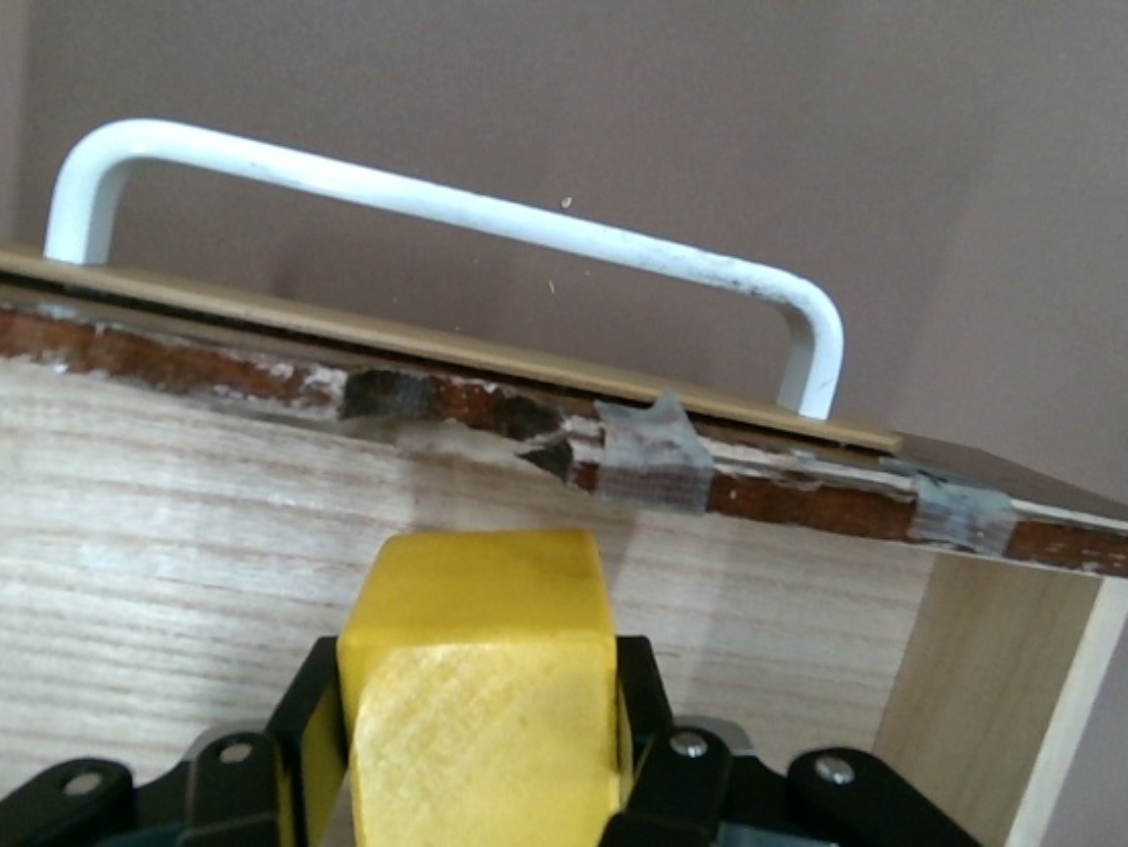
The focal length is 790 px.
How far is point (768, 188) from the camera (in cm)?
30.7
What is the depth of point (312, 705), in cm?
13.0
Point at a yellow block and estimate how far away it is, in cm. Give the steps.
Pixel: (477, 642)
Edges: (344, 705), (615, 697)
Span in pixels = √((615 − 344)² + (705 − 697)²) = 271 px
Physical span ≈ 4.7 cm
Depth = focal length × physical span ÷ span in pixels = 790 × 4.7 ÷ 271 = 13.7 cm
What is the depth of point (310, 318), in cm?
14.4
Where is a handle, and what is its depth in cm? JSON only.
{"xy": [102, 159], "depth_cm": 14.5}
